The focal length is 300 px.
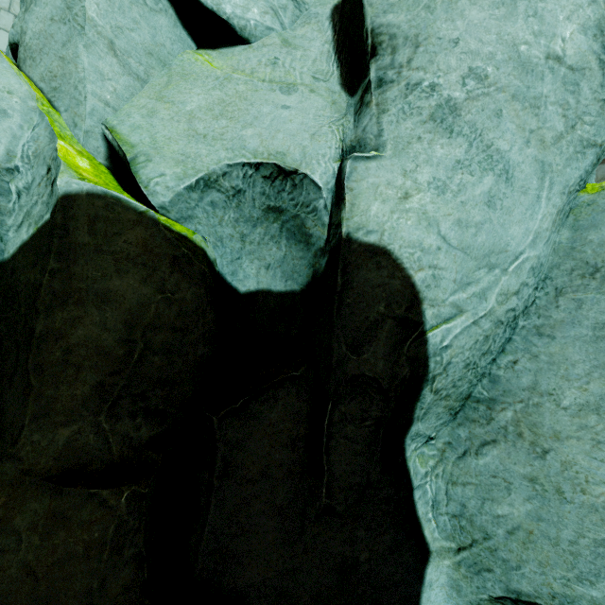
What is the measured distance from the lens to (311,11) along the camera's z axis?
2803 millimetres

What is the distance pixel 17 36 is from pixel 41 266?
2.56m

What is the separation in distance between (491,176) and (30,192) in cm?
312

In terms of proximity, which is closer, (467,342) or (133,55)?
(467,342)

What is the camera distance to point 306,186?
2.27 meters

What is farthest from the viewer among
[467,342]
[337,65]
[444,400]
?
[337,65]

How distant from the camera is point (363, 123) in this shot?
7.30 feet

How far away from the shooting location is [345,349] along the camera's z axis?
6.68 ft

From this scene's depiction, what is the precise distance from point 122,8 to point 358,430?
3599mm

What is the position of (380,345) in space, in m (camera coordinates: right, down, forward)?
(0.51, 0.28, 1.99)

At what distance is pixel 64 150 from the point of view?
78.1 inches

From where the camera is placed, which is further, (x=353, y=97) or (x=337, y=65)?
(x=337, y=65)

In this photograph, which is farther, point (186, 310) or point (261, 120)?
point (261, 120)

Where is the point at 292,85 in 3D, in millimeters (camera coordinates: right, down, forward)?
(-82, -1793, 2500)

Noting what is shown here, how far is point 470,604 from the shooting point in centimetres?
226

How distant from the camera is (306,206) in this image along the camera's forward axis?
7.59 ft

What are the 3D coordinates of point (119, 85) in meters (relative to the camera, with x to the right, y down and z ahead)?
(-1.42, -1.69, 2.35)

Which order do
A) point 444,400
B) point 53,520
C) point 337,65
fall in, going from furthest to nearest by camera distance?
point 337,65 > point 444,400 > point 53,520

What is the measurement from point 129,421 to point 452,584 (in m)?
2.68

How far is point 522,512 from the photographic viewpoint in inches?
84.6

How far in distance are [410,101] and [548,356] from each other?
2.09 m

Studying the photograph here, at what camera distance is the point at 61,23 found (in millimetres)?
2162

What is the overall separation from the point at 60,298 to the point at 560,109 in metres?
3.54
